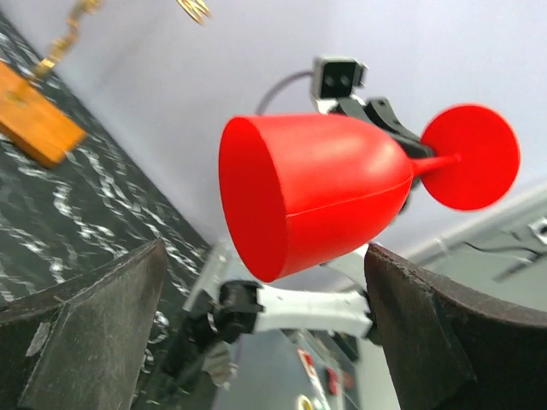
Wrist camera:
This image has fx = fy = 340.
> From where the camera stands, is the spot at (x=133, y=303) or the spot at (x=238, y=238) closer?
spot at (x=133, y=303)
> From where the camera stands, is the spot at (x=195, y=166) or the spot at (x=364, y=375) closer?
spot at (x=195, y=166)
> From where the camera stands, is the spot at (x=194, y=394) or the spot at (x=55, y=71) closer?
spot at (x=194, y=394)
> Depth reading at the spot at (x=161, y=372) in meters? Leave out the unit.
0.51
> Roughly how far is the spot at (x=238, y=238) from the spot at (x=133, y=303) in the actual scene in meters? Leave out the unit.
0.08
